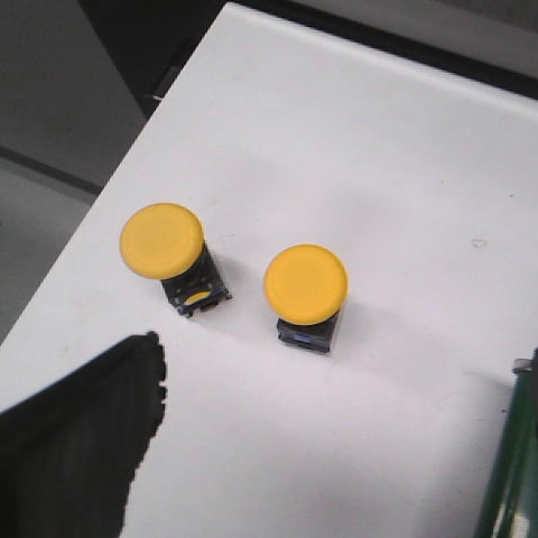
Find the true width of the yellow button at <304, 280>. No need to be exact.

0.04 metres

For this image, determine the depth of the yellow button at <304, 280>. No need to be exact.

0.24 metres

